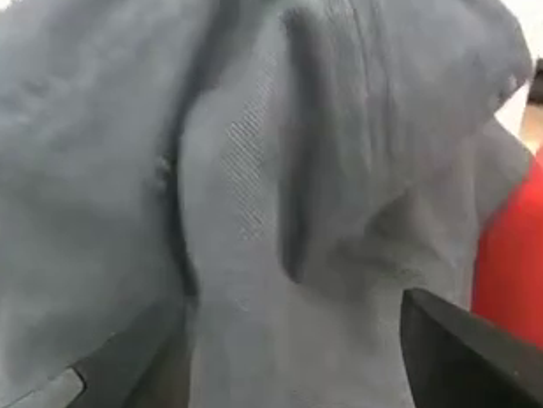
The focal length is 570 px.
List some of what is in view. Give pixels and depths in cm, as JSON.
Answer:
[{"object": "grey hat", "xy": [243, 173], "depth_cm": 10.6}]

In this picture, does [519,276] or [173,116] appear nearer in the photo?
[173,116]

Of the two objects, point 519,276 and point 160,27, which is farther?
point 519,276

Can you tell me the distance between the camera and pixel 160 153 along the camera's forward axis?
0.111m

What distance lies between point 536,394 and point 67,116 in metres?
0.092

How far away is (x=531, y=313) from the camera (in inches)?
5.90

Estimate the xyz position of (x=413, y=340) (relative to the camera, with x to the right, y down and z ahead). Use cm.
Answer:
(2.5, 2.4, 10.2)

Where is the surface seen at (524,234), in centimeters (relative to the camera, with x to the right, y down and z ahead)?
(6.8, 0.8, 15.6)

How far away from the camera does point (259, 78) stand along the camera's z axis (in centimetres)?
10.5

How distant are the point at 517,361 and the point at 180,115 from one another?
0.072 metres

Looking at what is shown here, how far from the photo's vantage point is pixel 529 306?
151mm

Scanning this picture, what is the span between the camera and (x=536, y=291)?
0.150 metres

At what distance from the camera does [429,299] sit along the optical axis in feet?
0.335

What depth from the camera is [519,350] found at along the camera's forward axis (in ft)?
0.262

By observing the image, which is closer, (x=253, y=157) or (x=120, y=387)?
(x=120, y=387)

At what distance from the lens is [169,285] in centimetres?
11.6
